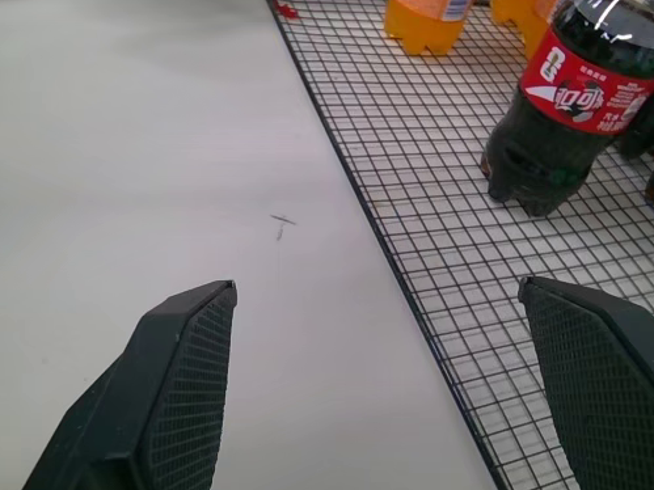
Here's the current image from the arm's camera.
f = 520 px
- Give me the range from the camera to the surface at [572, 405]. I need it in mm. A rough figure will do. Format: JSON
- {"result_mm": 81}
- Estimate the camera's range to the surface at [627, 415]. I need it in mm. A rough figure will do. Format: JSON
- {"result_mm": 67}
- Estimate the real-world distance between the surface at [492, 37] and the surface at [304, 54]. I need it in mm. A rough figure will do. Format: JSON
- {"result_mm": 182}
- how far past the surface at [561, 186] is the surface at [304, 54], depth-wise
I need it in mm. A rough figure will do. Format: JSON
- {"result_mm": 89}
- At what distance from the camera does the surface at [492, 37] appear? I need it in mm. A rough figure will do. Format: JSON
- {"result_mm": 460}
- distance camera the surface at [375, 188]
I need it in mm. A rough figure will do. Format: JSON
- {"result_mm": 307}
